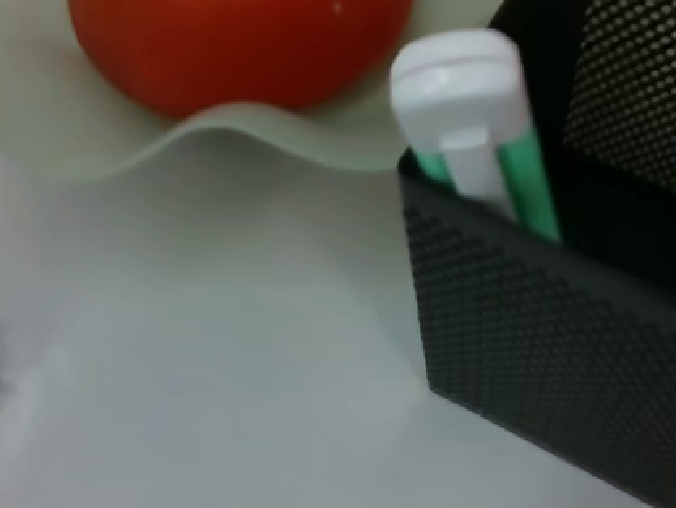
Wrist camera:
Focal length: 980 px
- What depth would a depth sensor at the camera report for the surface at (122, 28)? No need to be exact.
- ~230 mm
- What depth would a depth sensor at the camera report for the surface at (511, 171)? No need to be exact.
- ~132 mm
- What depth would a depth sensor at the camera report for the surface at (391, 416)? No need to be exact.
- ~228 mm
